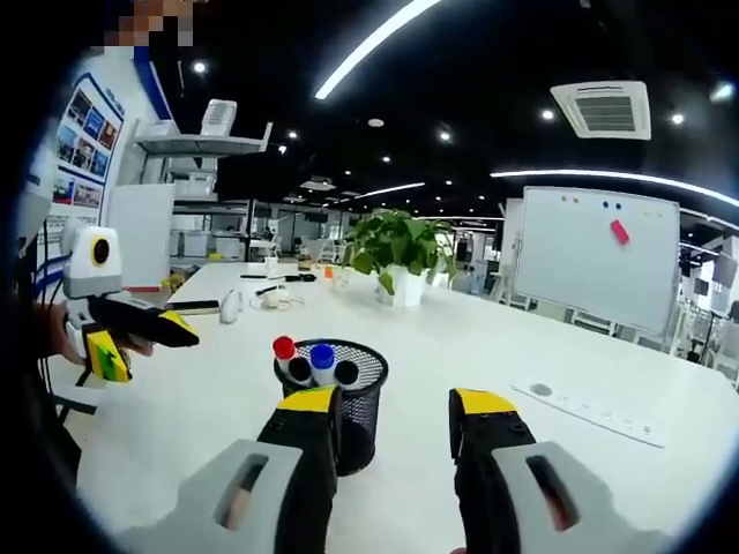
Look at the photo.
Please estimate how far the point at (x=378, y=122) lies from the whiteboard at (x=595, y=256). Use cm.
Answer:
322.9 cm
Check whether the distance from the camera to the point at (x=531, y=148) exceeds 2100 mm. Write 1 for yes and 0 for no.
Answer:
1
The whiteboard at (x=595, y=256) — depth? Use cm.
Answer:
82.1 cm
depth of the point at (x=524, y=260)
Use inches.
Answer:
45.0 in
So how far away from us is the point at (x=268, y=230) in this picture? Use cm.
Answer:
484.6 cm
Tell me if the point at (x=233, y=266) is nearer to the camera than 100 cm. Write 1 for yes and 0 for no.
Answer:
0
